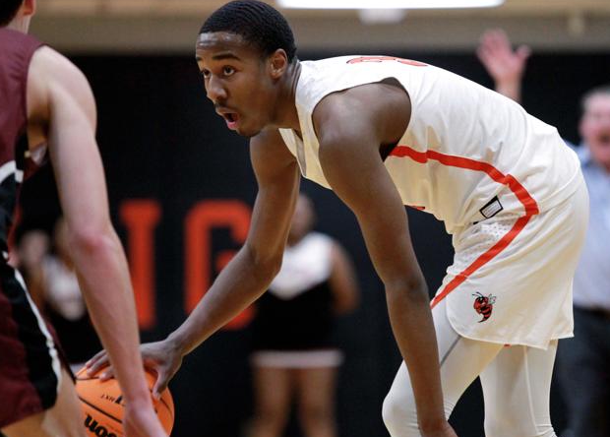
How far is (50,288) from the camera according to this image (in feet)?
52.7

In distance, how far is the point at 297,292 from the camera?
15811 mm

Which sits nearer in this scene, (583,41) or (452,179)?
(452,179)

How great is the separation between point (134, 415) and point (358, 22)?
12.6 metres

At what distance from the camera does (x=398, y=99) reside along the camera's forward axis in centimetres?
666

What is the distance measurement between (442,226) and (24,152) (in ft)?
39.4

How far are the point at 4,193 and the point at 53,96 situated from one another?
0.26 m

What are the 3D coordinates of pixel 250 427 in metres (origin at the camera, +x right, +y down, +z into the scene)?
(-0.41, 1.55, 17.21)

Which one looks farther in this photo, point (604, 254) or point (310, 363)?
point (310, 363)

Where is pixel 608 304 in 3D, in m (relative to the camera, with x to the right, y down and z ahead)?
(1.63, 0.46, 12.41)

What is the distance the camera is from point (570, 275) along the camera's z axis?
23.1 ft

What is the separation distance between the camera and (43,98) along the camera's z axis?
5.19 m

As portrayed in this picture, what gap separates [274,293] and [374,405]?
5.50 ft

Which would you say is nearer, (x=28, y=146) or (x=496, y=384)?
(x=28, y=146)

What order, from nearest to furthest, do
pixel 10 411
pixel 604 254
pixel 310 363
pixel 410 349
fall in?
pixel 10 411 < pixel 410 349 < pixel 604 254 < pixel 310 363

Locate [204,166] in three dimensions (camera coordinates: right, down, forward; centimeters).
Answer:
(-76, -39, 1741)

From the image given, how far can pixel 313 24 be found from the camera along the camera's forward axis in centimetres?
1746

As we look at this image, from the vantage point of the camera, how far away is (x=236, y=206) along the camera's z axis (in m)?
17.3

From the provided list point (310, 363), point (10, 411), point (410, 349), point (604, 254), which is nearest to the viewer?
point (10, 411)

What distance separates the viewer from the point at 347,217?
17344 mm

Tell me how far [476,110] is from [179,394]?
10508 mm

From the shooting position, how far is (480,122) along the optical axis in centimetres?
689

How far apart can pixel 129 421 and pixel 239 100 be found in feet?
5.67
